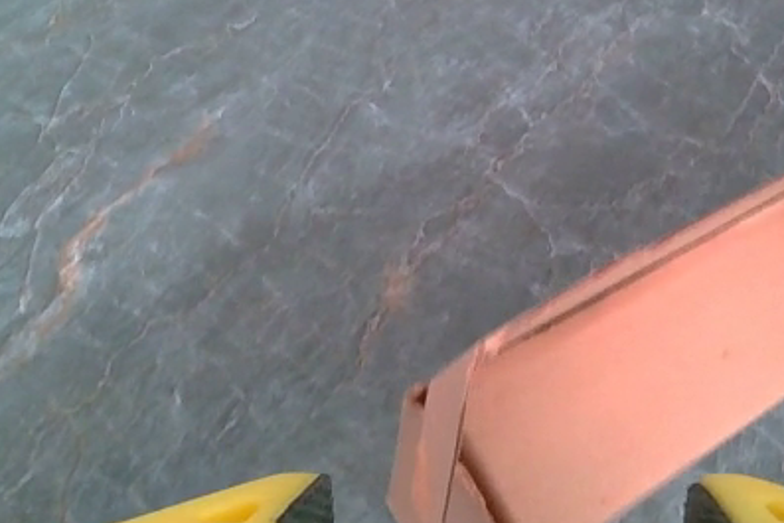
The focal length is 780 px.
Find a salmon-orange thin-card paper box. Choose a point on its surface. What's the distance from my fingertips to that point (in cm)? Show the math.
Where the fingertips would meet: pixel (509, 510), depth ~ 9.4 cm
Salmon-orange thin-card paper box: pixel (599, 393), depth ~ 16.3 cm
Ahead = object depth - fingertip depth = 16.3 - 9.4 = 6.9 cm
Right of the fingertips ~ 2.0 cm
Down from the fingertips ~ 0.1 cm
Straight-line distance = sqrt(ahead**2 + right**2 + down**2) = sqrt(6.9**2 + 2.0**2 + 0.1**2) = 7.2 cm
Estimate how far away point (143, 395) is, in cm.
25.2
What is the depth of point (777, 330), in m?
0.175
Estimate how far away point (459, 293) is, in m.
0.284
